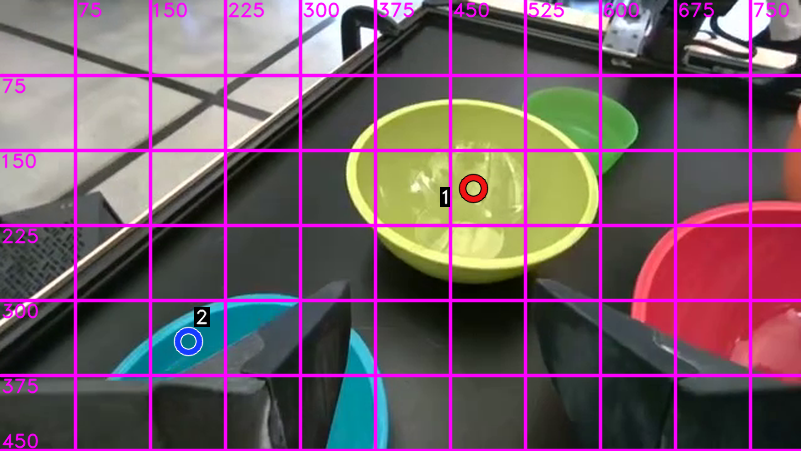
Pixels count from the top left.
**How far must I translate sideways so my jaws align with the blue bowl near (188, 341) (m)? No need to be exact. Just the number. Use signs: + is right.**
-0.14

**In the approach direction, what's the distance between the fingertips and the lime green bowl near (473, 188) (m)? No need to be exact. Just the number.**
0.29

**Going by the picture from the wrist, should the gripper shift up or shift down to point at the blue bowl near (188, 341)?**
down

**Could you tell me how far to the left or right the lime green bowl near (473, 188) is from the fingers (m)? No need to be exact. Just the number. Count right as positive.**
0.06

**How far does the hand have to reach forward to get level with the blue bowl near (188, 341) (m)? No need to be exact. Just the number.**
0.11

